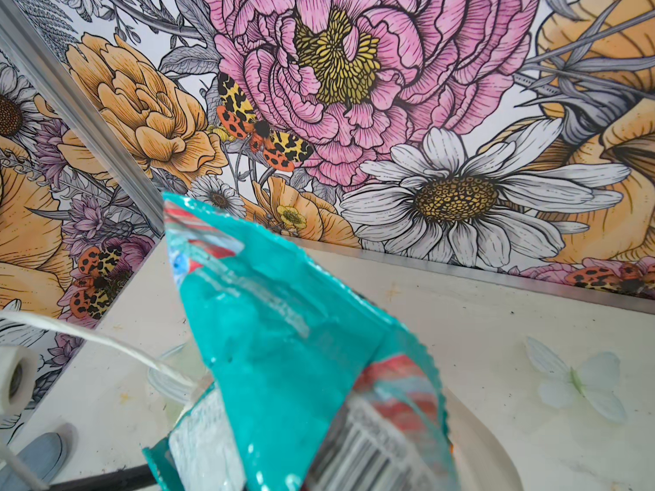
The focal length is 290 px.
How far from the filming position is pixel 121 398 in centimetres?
45.2

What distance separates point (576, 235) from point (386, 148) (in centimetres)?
26.8

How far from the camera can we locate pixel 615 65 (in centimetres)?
26.2

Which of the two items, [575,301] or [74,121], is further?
[74,121]

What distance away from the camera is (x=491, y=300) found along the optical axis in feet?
1.480

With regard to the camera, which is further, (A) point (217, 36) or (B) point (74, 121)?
(B) point (74, 121)

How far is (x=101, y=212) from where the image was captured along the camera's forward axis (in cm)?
56.1

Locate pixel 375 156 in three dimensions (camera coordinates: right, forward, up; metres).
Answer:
(0.063, 0.399, 0.110)

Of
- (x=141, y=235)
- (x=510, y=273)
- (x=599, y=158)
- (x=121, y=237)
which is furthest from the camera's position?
(x=141, y=235)

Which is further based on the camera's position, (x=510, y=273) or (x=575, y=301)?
(x=510, y=273)

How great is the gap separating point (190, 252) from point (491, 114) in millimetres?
340

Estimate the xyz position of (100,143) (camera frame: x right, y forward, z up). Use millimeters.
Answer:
(-419, 525, 175)

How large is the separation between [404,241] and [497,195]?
0.157 meters

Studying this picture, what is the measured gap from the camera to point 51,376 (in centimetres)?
53.1

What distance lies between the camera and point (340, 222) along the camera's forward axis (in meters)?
0.521

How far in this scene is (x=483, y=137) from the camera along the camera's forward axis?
0.338m

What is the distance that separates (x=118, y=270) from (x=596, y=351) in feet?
2.741

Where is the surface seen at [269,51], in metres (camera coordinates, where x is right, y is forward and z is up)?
(-0.067, 0.340, 0.206)

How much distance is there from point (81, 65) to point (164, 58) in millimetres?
166

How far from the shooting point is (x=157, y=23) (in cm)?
35.5

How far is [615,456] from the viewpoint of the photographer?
328mm

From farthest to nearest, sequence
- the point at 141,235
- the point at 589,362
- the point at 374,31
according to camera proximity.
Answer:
the point at 141,235
the point at 589,362
the point at 374,31

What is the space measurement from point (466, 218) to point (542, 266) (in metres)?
0.141
